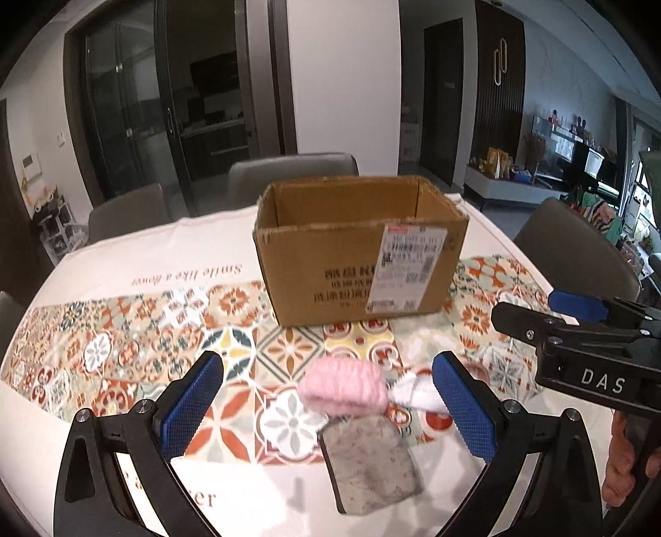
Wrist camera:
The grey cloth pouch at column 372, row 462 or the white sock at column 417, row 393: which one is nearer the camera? The grey cloth pouch.
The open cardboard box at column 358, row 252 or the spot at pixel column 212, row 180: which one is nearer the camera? The open cardboard box at column 358, row 252.
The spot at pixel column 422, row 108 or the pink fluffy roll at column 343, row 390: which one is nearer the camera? The pink fluffy roll at column 343, row 390.
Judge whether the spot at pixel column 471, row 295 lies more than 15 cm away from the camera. Yes.
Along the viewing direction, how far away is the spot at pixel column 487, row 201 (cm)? Roughly 194.2 cm.
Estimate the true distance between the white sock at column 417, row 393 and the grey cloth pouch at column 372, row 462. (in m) Roughly 0.091 m.
